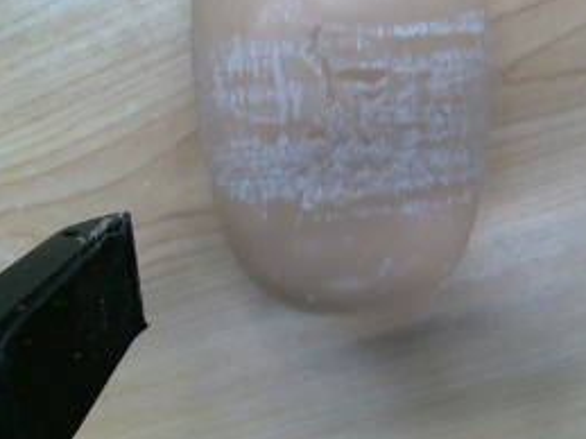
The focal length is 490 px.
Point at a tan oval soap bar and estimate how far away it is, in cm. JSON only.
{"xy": [342, 62], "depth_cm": 8.5}
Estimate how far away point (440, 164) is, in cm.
9.4
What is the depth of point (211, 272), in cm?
12.8
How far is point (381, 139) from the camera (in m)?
0.090
